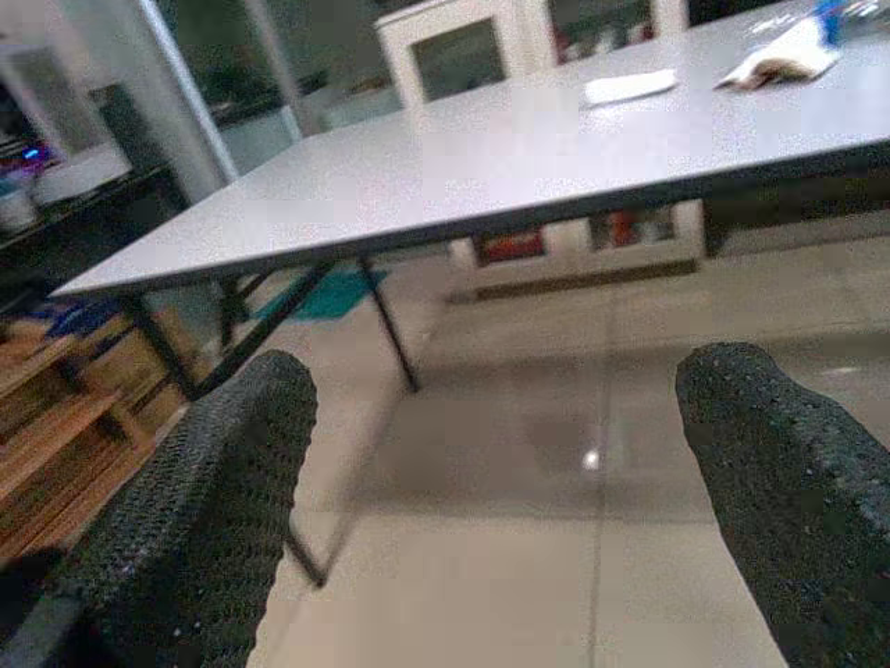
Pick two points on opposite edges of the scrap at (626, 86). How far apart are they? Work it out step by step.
Real size: about 10.4 cm
Endpoints: (584, 95), (675, 77)
Size in the image = sqrt((675 - 584)^2 + (95 - 77)^2) = 93 px
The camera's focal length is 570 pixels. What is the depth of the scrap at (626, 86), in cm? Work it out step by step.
Distance = focal length * real size / size in the image = 570 * 10.4 / 93 = 63.7 cm
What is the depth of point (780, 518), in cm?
7.0
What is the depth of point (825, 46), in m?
0.570
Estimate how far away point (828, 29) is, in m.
0.563
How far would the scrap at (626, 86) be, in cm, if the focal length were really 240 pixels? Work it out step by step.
Distance = focal length * real size / size in the image = 240 * 10.4 / 93 = 26.8 cm
